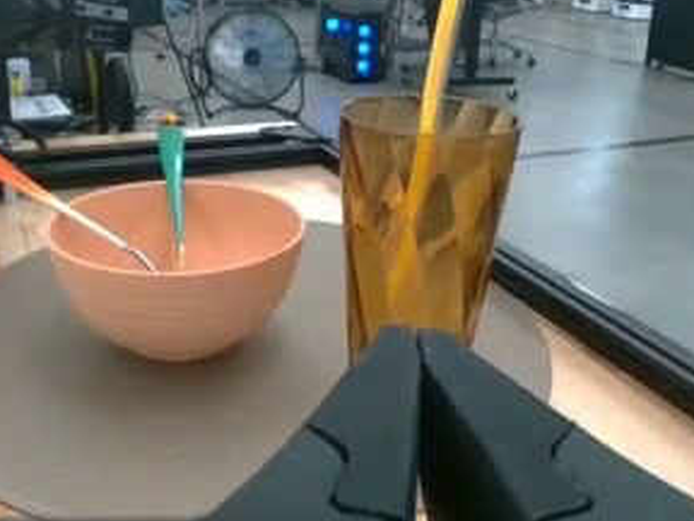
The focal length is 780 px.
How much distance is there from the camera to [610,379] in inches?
18.15

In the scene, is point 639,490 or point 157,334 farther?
point 157,334

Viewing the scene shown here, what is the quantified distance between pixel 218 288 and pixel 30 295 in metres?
0.176

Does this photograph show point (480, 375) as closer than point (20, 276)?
Yes

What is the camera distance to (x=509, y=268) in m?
0.558

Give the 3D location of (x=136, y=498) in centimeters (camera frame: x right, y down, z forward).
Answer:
(-9.3, 10.4, 34.7)

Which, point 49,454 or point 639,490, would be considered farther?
point 49,454

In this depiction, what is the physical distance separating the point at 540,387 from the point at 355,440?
1.307ft

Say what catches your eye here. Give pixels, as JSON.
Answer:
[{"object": "orange-handled utensil", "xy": [39, 189]}, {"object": "salmon bowl", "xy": [177, 271]}]

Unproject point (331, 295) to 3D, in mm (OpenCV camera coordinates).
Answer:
(-11, 24, 542)

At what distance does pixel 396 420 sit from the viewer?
0.076 metres

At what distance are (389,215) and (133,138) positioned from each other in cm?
49.0

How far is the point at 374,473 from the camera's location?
2.58 inches

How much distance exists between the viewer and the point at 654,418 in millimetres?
428

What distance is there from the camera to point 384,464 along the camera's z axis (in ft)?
0.222

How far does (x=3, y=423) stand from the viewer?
15.28 inches

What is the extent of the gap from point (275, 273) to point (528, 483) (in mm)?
369

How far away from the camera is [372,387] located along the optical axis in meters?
0.085
